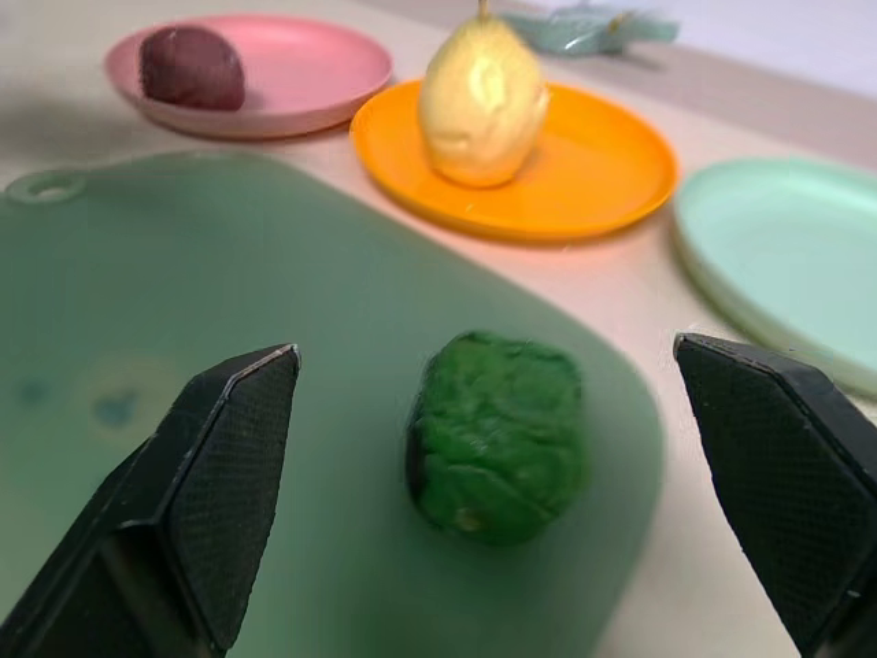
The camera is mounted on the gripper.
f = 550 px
**Question:** After rotating the image a quarter turn to the right, would the dark red-purple fruit at (189, 67) sit below or above the pear?
1. above
2. below
**Answer:** 1.

**Question:** Looking from the camera, on which side of the pear would you fail to find the dark red-purple fruit at (189, 67), left or right?
1. right
2. left
**Answer:** 1.

